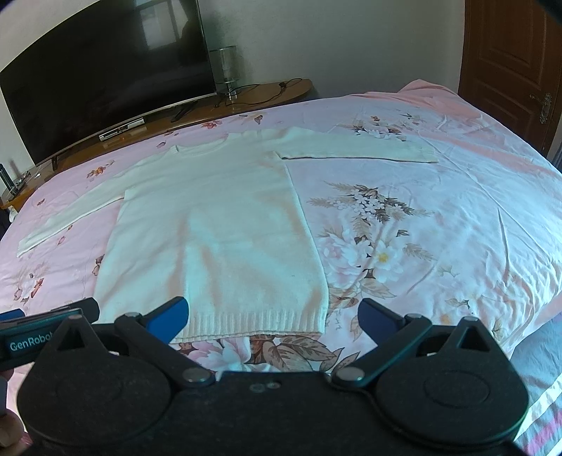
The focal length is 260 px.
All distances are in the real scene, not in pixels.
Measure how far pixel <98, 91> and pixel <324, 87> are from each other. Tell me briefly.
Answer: Looks like 127.8 cm.
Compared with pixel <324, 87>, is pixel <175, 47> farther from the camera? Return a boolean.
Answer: false
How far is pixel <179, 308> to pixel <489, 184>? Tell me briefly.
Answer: I'd say 63.6 cm.
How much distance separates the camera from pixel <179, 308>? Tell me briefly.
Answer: Roughly 12.1 cm from the viewpoint.
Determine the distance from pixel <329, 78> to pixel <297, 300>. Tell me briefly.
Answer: Looks like 149.7 cm.
